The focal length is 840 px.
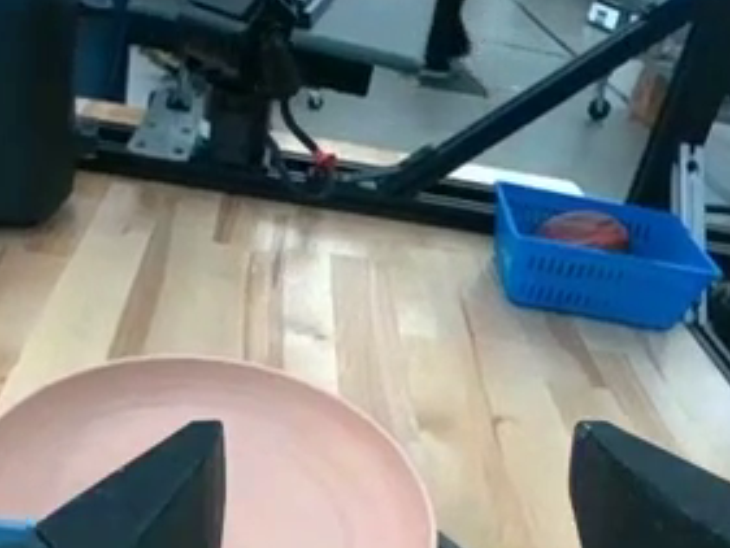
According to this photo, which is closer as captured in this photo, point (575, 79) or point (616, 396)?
point (616, 396)

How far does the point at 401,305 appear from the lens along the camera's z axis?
59.2cm

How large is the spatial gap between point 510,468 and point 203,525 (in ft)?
1.245

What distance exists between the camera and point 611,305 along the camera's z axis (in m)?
0.626

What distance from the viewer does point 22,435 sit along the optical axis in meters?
0.364

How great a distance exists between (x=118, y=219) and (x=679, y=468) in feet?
1.906

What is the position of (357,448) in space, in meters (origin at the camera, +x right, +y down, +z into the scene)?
(-0.004, 0.084, 0.403)

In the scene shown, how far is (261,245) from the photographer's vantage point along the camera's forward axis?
0.633 m

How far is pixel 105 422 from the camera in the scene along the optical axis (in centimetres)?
39.7

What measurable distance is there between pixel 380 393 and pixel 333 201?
10.46 inches

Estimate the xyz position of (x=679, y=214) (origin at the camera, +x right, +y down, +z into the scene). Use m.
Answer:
(0.258, -0.048, 0.709)

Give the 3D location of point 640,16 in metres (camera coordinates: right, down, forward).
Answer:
(0.214, -0.200, 0.675)

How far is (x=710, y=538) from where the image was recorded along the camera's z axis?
0.075 meters

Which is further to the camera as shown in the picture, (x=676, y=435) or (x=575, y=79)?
(x=575, y=79)

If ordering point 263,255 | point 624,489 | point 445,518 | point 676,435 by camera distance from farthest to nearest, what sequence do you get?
point 263,255
point 676,435
point 445,518
point 624,489

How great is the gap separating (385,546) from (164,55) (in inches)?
31.76

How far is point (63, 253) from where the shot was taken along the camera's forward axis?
56.4 centimetres

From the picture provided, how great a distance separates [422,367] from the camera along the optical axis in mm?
526

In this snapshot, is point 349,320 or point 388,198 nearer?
point 349,320

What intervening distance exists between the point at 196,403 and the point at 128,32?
715mm

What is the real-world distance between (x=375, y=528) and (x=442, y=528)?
0.148 ft

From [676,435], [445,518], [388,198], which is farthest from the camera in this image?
[388,198]

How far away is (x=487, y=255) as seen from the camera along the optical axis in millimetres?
700
